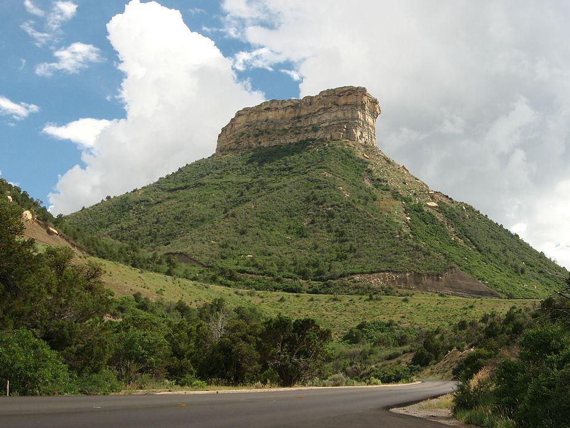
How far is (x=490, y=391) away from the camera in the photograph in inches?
587

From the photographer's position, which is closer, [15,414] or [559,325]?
[15,414]

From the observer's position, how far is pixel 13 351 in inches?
590

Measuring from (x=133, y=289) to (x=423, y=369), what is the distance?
1190 inches

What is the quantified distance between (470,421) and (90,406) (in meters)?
9.75

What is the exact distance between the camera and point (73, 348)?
1956 centimetres

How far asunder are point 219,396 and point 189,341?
9.94m

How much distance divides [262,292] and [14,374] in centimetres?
6000

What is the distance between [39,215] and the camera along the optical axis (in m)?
58.8

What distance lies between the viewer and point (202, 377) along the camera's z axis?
87.7 ft

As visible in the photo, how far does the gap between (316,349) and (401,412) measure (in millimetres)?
15321

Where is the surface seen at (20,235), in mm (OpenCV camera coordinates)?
(-11009, 898, 21081)

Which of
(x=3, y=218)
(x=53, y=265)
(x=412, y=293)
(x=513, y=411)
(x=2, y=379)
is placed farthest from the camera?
(x=412, y=293)

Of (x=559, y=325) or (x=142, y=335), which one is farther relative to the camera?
(x=142, y=335)

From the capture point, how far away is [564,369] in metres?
9.72

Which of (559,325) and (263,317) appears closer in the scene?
(559,325)

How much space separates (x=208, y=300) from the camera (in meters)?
60.4

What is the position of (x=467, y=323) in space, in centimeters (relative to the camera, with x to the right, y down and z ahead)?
(1970, 1174, 5466)

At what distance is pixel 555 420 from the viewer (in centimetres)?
904

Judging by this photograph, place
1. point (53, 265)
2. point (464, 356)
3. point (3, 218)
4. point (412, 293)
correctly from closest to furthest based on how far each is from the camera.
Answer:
point (3, 218) → point (53, 265) → point (464, 356) → point (412, 293)

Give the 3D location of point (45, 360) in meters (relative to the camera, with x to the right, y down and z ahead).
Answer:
(-7.45, 4.54, 15.77)

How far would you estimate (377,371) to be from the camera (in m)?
46.9

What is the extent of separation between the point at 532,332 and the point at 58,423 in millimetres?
11500
